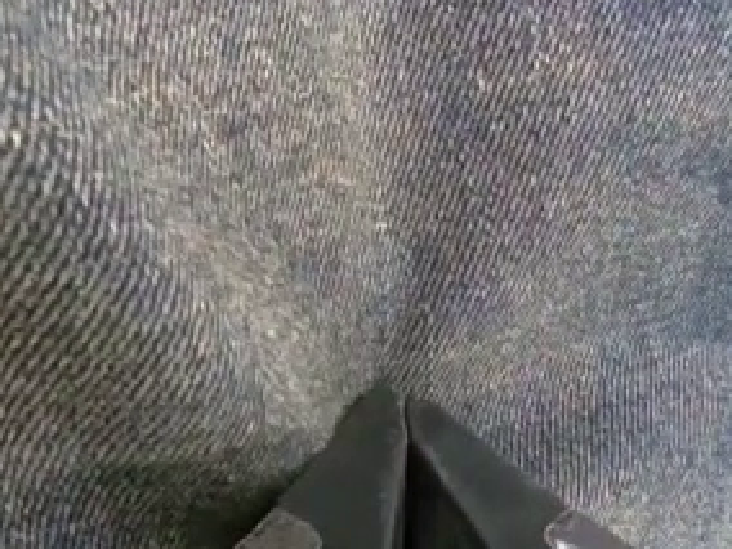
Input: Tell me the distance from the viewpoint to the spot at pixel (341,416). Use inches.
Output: about 4.0 in
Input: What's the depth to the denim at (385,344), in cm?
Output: about 10.8 cm
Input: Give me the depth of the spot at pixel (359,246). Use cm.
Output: about 10.3 cm
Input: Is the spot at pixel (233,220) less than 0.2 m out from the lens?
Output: yes
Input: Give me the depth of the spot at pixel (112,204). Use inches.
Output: about 3.1 in
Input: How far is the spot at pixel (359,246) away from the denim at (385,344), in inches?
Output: about 0.5 in
